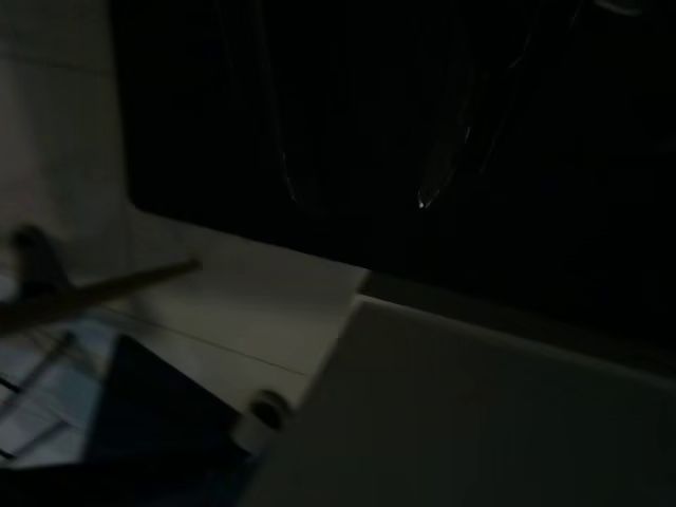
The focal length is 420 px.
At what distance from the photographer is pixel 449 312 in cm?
67.2

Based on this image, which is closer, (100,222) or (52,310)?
(52,310)

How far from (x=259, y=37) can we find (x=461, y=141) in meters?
0.037

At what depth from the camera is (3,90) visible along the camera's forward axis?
0.871 meters

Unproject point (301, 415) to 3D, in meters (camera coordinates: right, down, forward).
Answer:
(-0.039, 0.161, 0.426)

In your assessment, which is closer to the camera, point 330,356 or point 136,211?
point 330,356

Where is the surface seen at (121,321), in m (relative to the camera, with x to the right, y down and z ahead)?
(-0.534, 0.154, 1.014)

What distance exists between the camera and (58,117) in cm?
85.2

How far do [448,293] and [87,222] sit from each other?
79.4cm

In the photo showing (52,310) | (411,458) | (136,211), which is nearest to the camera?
(411,458)

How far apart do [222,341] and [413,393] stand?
56.8cm

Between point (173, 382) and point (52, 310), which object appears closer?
point (52, 310)

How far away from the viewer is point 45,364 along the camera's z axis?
1.045m

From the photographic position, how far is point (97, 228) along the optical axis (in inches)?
36.34

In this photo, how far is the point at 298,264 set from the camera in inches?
31.15

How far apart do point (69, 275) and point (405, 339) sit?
2.869ft

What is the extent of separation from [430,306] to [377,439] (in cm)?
30.1

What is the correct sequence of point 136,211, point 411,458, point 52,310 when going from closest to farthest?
point 411,458
point 52,310
point 136,211

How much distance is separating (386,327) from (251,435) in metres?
0.522

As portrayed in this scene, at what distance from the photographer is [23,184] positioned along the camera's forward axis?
0.944 metres

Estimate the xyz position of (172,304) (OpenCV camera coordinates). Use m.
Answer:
(-0.377, 0.104, 0.937)

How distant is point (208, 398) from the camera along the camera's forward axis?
39.89 inches

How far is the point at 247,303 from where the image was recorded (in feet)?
2.843
